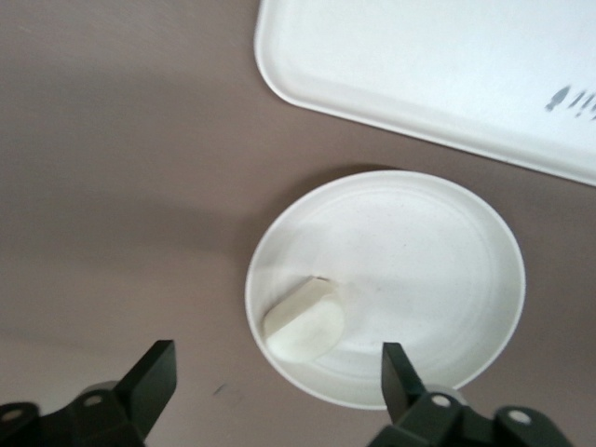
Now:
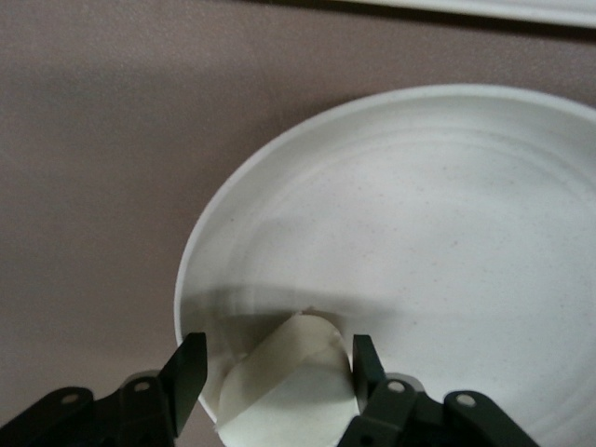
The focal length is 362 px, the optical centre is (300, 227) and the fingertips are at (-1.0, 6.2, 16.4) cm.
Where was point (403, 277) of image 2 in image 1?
[375, 262]
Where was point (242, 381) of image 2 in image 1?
[284, 312]
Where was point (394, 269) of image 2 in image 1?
[371, 257]
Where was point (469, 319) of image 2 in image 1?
[408, 289]
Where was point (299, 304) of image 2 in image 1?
[315, 273]
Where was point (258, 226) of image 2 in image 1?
[299, 226]
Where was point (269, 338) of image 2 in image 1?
[297, 291]
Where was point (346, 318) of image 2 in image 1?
[341, 283]
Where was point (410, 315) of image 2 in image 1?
[377, 284]
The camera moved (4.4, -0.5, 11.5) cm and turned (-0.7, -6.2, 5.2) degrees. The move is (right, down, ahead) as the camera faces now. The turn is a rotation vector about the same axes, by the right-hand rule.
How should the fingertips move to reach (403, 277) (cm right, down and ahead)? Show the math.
Same point in image 1: (375, 262)
Lens distortion: small, but the shift is too small to rely on once the turn is undone
Estimated depth ~ 15.1 cm
Right of the camera = (x - centre x) * depth / focal length = (403 - 300) * 15.1 / 362 = 4.3 cm
Down from the camera = (y - centre y) * depth / focal length = (277 - 227) * 15.1 / 362 = 2.1 cm
From the fingertips = (right, down, depth) - fingertips = (4.3, 2.1, 15.1) - (-1.0, 6.2, 16.4) = (5.3, -4.1, -1.3) cm
Would the fingertips close on that exact spot? no
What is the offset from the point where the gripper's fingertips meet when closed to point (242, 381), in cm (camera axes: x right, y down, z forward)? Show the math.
Same point in image 1: (284, 312)
Lens distortion: small
With the camera's turn undone = (284, 312) rotated by (0.7, 6.2, -5.2) degrees = (331, 307)
Parallax in x = 331 - 242 = 89 px
Pixels from centre = 331 - 300 = 31 px
Depth = (focal length * move right - pixels from centre * move ahead) / parallax = (362 * 4.4 - 31 * 11.5) / 89 = (1592.8 - 356.5) / 89 = 1236.3 / 89 = 13.9 cm
Right of the camera = (x - centre x) * depth / focal length = (242 - 300) * 13.9 / 362 = -2.2 cm
Down from the camera = (y - centre y) * depth / focal length = (381 - 227) * 13.9 / 362 = 5.9 cm
From the fingertips = (right, down, depth) - fingertips = (-2.2, 5.9, 13.9) - (-1.0, 6.2, 16.4) = (-1.2, -0.3, -2.5) cm
Would the fingertips close on that exact spot? maybe
